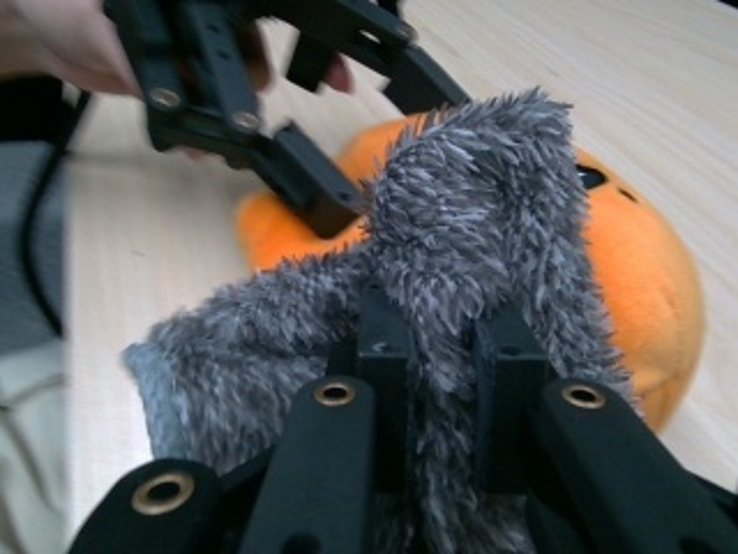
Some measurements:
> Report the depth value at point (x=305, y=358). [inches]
The camera is 3.8 inches from point (x=305, y=358).
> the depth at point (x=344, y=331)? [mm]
Maybe 97 millimetres.
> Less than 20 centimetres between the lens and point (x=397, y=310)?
Yes
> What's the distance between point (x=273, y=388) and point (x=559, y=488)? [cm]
About 5.1 centimetres.
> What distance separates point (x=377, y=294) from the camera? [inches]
Roughly 3.6 inches from the viewpoint.
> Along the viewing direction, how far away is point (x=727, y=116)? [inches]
It's roughly 13.4 inches from the lens.
